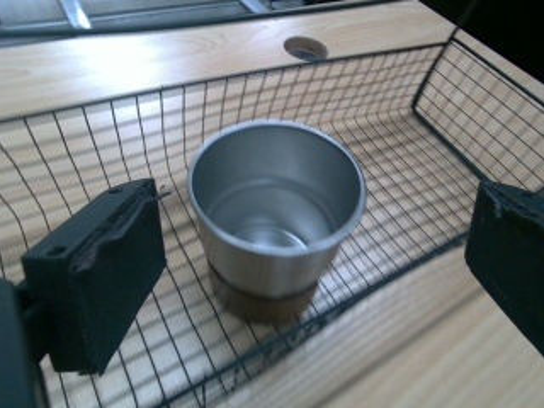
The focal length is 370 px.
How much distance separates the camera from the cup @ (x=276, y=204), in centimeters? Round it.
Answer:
about 21 centimeters
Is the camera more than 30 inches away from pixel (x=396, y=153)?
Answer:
no
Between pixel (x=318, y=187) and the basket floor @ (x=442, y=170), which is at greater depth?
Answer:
the basket floor @ (x=442, y=170)
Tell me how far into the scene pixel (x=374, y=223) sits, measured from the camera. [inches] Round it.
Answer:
about 10 inches
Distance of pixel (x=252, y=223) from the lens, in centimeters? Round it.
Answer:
about 21 centimeters
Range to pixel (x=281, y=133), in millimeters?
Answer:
about 190 millimeters
